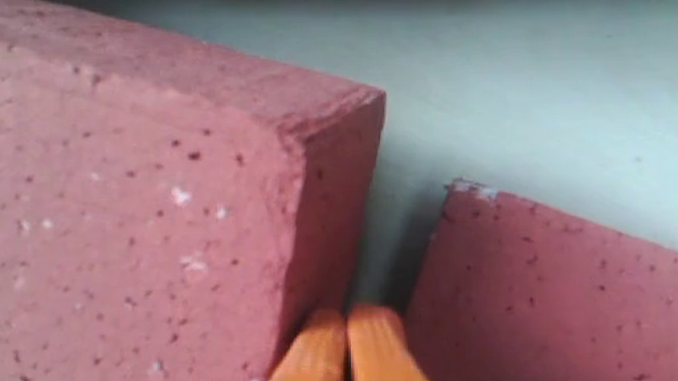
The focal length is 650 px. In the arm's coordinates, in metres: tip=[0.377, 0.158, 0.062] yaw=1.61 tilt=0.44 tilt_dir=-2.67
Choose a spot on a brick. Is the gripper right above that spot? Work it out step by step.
Brick: pixel (609, 359)
Spot straight below the gripper: (396, 297)
Gap right in the image ≈ 0.052 m
Gap up in the image ≈ -0.005 m
Image right, in the arm's axes = (cos(yaw), sin(yaw)) = (cos(1.61), sin(1.61)) = (-0.039, 0.999)
Image up, in the arm's axes = (-sin(yaw), cos(yaw)) = (-0.999, -0.039)
Move = gap right * image right + gap up * image up = 0.052 * (-0.039, 0.999) + (-0.005) * (-0.999, -0.039) = (0.003, 0.052) m
Goal = tip + move = (0.377, 0.158) + (0.003, 0.052) = (0.380, 0.210) m
Distance to move = sqrt(0.003^2 + 0.052^2) = 0.052 m
Lined up (within 0.02 m)? 0.052 >= 0.02, so no
